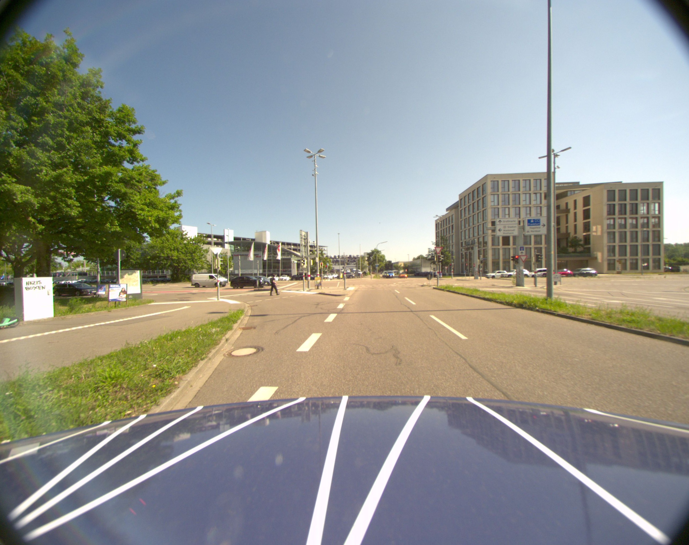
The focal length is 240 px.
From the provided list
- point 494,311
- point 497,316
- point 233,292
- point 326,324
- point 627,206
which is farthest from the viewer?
point 627,206

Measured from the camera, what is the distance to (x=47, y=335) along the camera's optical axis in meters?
6.80

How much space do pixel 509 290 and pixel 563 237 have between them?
74903 mm

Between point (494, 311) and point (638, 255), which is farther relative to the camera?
point (638, 255)

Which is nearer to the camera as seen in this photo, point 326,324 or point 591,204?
point 326,324

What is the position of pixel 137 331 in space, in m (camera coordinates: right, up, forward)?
(-6.23, -1.68, 7.24)

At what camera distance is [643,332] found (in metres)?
5.40

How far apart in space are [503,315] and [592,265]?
83.2 metres

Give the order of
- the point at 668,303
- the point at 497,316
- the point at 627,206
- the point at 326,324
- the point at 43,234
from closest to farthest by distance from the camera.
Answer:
the point at 326,324
the point at 497,316
the point at 668,303
the point at 43,234
the point at 627,206

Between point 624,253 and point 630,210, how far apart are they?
36.3ft

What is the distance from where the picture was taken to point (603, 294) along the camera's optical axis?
16438 mm

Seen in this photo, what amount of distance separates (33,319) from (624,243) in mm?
98486

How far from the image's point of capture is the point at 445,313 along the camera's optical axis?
31.8 ft

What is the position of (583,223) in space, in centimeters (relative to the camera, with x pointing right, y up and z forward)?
(6637, 1438, 6770)

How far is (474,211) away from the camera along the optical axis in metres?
71.1

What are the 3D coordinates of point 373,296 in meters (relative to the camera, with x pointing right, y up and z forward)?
(1.87, -1.48, 16.63)

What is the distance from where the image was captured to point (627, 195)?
6185 centimetres

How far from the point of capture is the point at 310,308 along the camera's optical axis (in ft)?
38.8

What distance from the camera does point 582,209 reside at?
222 feet

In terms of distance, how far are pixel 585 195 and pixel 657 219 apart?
16390mm

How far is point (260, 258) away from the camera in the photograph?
2851 inches

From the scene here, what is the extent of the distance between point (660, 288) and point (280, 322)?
34482 mm

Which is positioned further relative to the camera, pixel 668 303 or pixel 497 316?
pixel 668 303
